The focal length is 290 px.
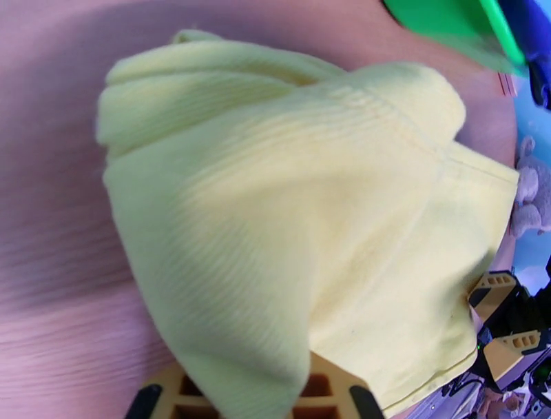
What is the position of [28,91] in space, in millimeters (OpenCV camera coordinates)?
(-99, -52, 83)

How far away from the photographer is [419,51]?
177 millimetres

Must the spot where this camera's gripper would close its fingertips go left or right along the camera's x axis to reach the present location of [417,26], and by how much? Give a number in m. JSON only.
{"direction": "right", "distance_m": 0.116}

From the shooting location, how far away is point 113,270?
0.110 metres

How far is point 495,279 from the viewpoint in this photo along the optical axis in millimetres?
195

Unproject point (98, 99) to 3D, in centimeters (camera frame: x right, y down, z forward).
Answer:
(-6.6, -4.6, 9.9)

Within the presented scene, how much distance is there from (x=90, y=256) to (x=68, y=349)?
0.051m

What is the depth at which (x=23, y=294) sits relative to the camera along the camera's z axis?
0.092 m

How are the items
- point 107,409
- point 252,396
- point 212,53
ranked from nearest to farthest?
point 252,396
point 212,53
point 107,409

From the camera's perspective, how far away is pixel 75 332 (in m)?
0.103

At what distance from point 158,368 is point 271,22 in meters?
0.184

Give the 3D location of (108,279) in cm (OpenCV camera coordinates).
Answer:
(-6.5, 2.9, 10.9)

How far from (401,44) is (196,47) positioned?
165mm

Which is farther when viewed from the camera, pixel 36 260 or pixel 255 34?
pixel 255 34

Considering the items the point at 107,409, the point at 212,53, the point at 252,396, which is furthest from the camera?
the point at 107,409

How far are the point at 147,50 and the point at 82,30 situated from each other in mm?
35

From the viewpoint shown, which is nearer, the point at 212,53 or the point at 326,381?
the point at 326,381

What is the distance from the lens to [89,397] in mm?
107

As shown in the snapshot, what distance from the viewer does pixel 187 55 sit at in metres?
0.087

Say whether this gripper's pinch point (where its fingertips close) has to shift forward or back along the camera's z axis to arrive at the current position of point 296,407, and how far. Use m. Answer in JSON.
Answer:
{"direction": "back", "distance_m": 0.035}

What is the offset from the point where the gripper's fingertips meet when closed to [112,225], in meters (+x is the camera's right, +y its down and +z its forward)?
(-0.063, -0.043, 0.018)

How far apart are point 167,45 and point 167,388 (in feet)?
0.418

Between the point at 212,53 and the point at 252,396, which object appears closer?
the point at 252,396

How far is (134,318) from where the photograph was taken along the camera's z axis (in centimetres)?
11.5

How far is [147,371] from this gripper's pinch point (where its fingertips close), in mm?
72

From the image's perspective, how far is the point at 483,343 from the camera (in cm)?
33.9

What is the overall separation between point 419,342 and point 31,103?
1.005 ft
